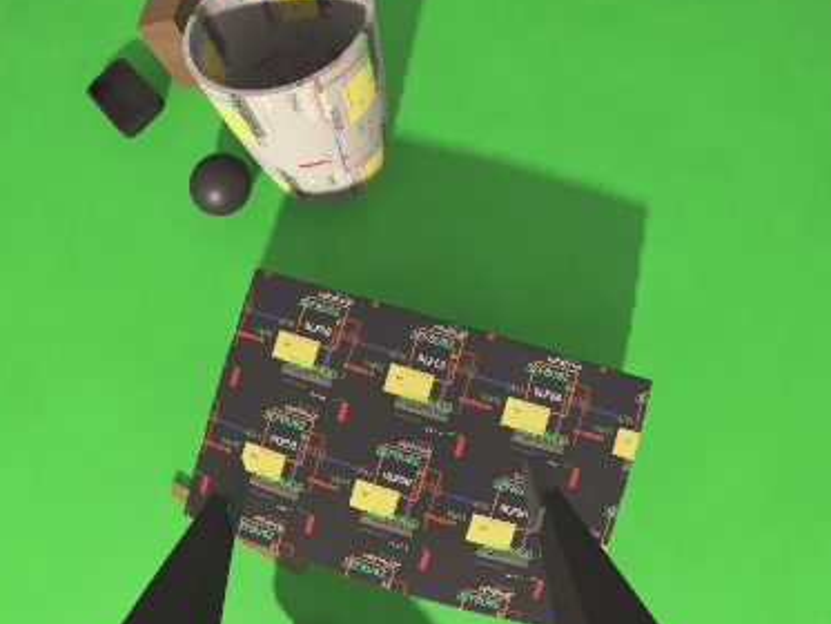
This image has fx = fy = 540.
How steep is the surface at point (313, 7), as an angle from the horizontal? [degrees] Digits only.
89
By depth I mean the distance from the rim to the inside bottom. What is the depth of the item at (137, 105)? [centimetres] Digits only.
1
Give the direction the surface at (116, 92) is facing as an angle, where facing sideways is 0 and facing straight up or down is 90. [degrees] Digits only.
89
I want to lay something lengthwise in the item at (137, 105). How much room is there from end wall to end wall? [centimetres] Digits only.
7
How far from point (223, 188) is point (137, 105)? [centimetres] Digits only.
14
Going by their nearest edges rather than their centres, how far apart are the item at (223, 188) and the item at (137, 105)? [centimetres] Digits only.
8
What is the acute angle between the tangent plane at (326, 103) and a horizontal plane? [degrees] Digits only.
90
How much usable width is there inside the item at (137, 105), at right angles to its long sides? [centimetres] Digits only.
3
